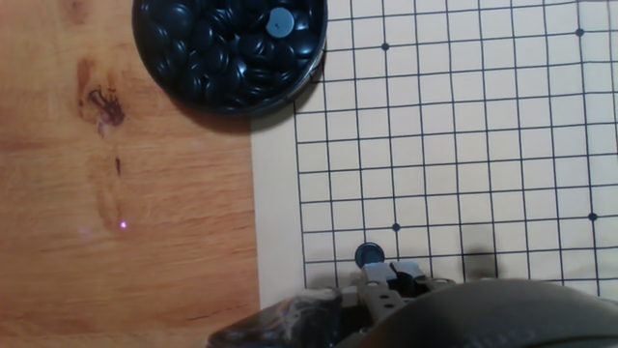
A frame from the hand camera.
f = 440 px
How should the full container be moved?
Keep it level to avoid spilling.
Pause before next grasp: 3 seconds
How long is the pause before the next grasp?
3 seconds
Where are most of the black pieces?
Most of the black pieces are in the round dark bowl.
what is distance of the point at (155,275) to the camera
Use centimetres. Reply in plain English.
It's 33.6 cm away.
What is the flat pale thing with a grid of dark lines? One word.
Board
